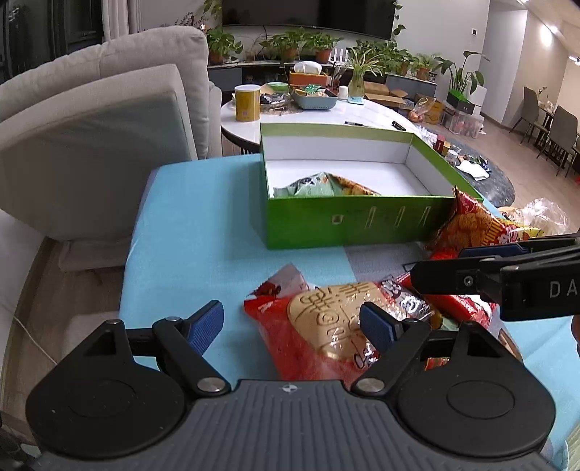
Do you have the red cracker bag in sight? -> Yes
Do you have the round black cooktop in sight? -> No
